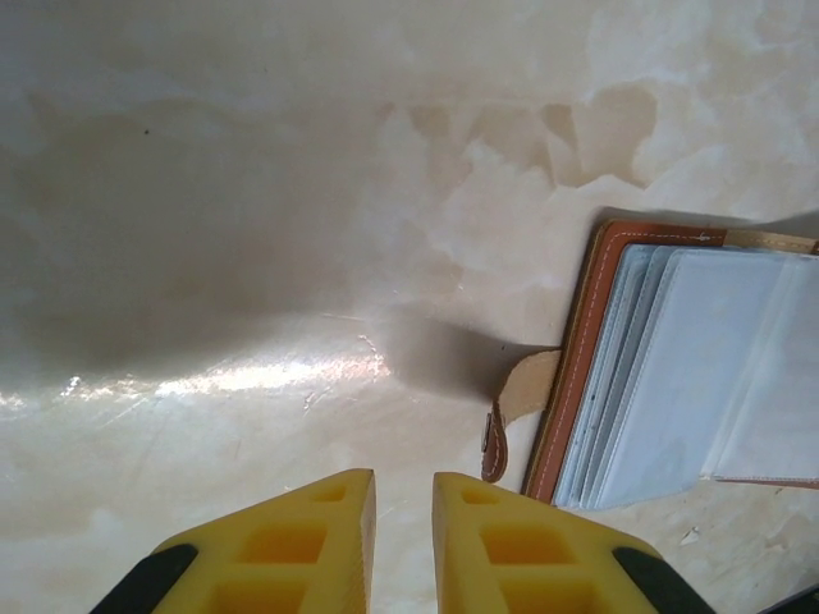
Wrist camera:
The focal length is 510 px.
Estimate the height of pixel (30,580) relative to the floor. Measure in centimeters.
0.0 centimeters
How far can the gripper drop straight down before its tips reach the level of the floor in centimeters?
4.1 centimeters
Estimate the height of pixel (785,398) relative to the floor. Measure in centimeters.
1.8 centimeters
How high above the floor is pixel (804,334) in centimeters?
1.6 centimeters
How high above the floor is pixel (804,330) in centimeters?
1.6 centimeters
